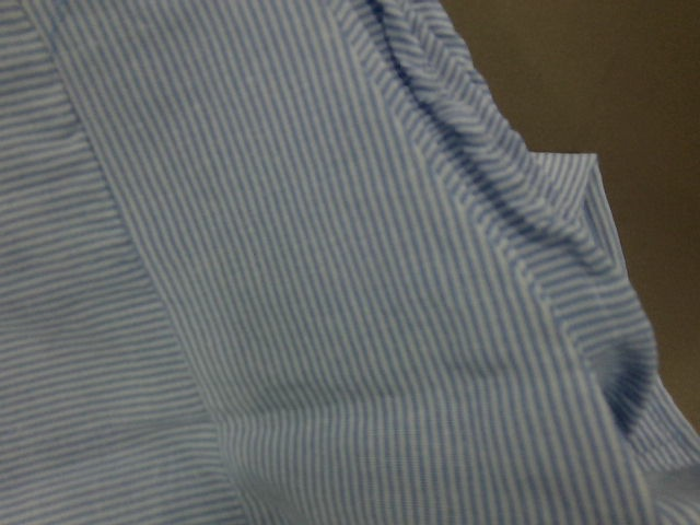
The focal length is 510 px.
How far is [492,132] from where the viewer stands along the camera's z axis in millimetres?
153

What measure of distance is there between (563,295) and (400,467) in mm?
72

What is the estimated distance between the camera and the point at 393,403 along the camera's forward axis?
138 millimetres

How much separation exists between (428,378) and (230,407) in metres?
0.06

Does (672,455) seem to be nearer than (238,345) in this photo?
No

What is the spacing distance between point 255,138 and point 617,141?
11.3 cm

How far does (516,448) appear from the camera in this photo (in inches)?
4.86

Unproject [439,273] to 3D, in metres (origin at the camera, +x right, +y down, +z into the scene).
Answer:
(0.024, 0.004, 0.139)

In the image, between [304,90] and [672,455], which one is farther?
[672,455]

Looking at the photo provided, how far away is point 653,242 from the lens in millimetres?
165

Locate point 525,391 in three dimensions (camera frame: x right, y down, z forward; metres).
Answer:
(0.044, 0.033, 0.127)

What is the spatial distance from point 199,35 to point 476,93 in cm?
8.1

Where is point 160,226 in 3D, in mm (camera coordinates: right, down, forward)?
(-55, -10, 145)

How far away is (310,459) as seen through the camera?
0.460 feet

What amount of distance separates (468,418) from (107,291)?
10.8 cm

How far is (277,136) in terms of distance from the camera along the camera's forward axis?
0.14 meters

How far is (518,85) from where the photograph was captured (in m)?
0.16

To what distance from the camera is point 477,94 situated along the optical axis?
151 millimetres

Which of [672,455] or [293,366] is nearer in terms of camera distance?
[293,366]

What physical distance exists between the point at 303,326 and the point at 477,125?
0.08 metres

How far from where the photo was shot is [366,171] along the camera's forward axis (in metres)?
0.14
